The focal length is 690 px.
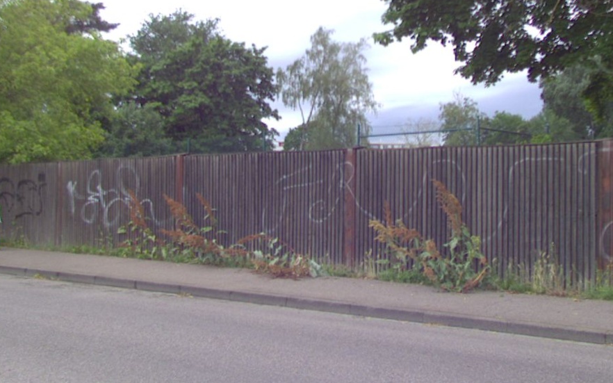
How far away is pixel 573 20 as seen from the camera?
54.5 feet

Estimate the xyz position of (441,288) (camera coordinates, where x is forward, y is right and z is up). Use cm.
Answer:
(976, 187, -131)

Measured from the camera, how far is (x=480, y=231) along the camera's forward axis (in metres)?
10.4

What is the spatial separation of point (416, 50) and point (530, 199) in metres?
8.66

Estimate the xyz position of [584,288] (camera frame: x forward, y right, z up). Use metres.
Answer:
(9.52, 3.74, -1.27)

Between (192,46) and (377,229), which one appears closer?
(377,229)

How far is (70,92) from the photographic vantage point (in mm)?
21839

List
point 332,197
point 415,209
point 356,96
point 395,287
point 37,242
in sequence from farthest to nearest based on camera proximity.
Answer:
point 356,96 > point 37,242 > point 332,197 > point 415,209 > point 395,287

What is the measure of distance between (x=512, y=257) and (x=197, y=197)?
6.17 meters

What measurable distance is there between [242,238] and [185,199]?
5.40 feet

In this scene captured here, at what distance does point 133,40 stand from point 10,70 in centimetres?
5440

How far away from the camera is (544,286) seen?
9.68 metres

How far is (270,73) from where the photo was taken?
2678 inches

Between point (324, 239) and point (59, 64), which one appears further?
point (59, 64)

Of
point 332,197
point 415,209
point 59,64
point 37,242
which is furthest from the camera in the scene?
point 59,64

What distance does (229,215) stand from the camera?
1313 centimetres

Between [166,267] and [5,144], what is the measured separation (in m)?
6.32

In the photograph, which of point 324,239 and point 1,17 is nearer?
point 324,239

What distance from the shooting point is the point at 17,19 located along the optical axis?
65.6 ft

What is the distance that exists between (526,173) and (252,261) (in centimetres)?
437

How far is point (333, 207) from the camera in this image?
465 inches

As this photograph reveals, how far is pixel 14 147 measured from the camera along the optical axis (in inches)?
666

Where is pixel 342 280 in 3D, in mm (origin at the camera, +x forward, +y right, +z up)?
(10886, 553, -1342)
